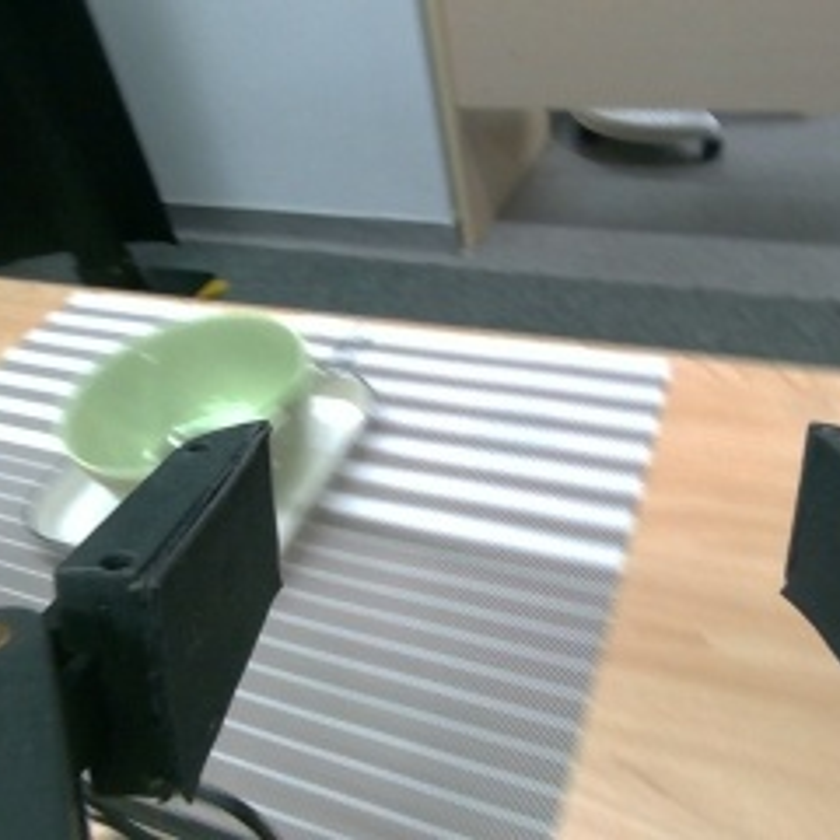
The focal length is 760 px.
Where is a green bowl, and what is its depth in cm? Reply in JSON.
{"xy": [218, 372], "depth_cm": 41.7}
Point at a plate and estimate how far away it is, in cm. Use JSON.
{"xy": [75, 502], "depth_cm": 40.8}
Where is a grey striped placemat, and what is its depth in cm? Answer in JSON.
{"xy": [400, 736], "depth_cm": 29.3}
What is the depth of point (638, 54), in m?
1.309
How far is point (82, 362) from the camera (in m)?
0.509
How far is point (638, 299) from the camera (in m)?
1.498
